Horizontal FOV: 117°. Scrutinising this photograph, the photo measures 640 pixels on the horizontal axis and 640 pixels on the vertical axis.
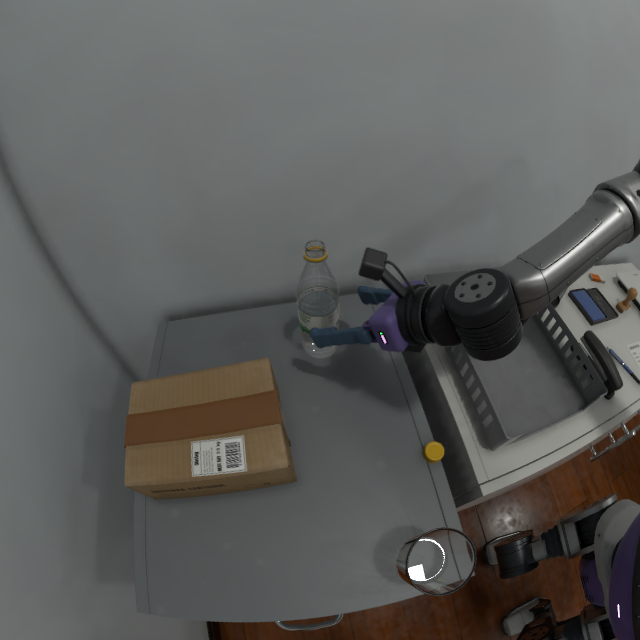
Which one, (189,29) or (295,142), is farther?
(295,142)

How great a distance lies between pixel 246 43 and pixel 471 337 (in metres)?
0.448

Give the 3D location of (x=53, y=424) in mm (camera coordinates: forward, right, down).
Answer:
(404, -488, 191)

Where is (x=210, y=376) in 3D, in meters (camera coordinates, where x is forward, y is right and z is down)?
(0.413, -0.153, 0.079)

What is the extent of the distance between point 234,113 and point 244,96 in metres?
0.029

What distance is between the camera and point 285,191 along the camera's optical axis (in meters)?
0.473

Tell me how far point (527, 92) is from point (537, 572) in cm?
153.5

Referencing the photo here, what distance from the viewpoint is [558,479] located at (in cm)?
98.2

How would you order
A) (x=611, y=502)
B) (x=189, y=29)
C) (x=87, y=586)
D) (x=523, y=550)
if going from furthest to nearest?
1. (x=523, y=550)
2. (x=611, y=502)
3. (x=87, y=586)
4. (x=189, y=29)

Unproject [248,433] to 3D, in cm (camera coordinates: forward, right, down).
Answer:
(35.7, -8.7, 13.8)

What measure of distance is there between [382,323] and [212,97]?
0.379 meters

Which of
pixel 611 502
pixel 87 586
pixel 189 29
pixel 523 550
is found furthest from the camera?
pixel 523 550

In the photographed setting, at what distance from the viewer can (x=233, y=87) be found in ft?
1.099

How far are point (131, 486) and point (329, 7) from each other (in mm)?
669

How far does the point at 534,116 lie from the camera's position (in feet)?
1.299

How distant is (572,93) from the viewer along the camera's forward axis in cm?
34.9

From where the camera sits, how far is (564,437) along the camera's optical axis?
396mm

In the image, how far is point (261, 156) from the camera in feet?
1.384

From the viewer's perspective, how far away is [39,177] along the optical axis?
1.101 feet

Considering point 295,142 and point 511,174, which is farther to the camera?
point 511,174

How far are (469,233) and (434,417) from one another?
38.1 centimetres

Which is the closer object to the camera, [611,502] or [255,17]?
[255,17]

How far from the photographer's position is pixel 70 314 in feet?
1.688
